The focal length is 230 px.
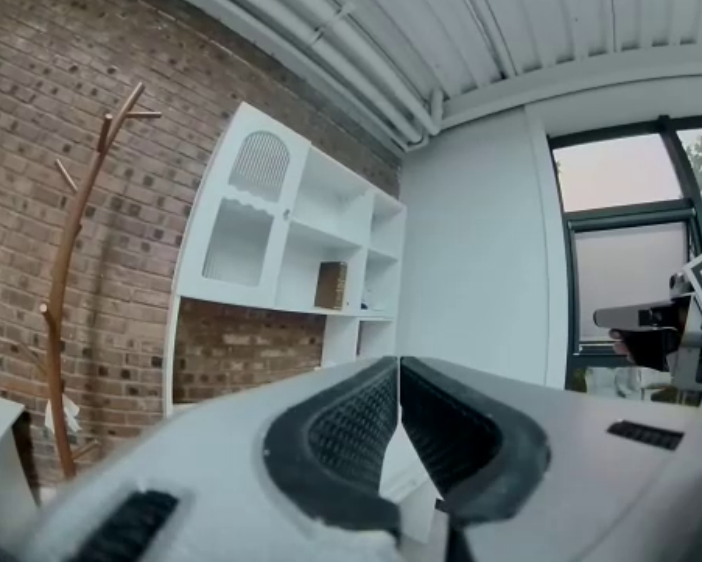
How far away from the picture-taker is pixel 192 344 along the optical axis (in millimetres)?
893

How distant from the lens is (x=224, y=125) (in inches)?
35.42

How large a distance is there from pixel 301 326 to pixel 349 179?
780 mm

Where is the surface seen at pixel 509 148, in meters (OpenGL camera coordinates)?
(1.030, 0.862, -1.162)

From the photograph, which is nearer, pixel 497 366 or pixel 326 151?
pixel 497 366

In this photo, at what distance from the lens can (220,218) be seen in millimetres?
696

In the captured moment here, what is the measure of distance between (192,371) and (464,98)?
7.646 feet

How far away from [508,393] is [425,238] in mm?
1605

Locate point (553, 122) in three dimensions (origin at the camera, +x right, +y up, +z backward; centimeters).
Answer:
(141.2, 110.8, -104.0)

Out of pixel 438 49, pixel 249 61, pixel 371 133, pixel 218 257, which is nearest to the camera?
pixel 218 257

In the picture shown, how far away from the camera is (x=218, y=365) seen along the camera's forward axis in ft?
3.161

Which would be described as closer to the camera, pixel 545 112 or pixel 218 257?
pixel 218 257

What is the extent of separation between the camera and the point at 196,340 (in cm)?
90.7

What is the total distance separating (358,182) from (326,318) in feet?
2.484

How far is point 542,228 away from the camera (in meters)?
1.001

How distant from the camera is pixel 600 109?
2.514 feet

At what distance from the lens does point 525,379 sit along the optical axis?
99.2 centimetres

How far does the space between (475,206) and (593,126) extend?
1198 mm

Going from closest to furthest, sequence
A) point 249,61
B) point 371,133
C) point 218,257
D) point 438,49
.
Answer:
point 218,257, point 249,61, point 438,49, point 371,133

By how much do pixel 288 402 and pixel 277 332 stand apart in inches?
45.11

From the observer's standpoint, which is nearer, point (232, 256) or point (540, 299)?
point (232, 256)

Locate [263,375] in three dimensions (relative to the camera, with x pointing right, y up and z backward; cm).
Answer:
(-41.8, -45.3, -110.3)

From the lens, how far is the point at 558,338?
0.897 meters
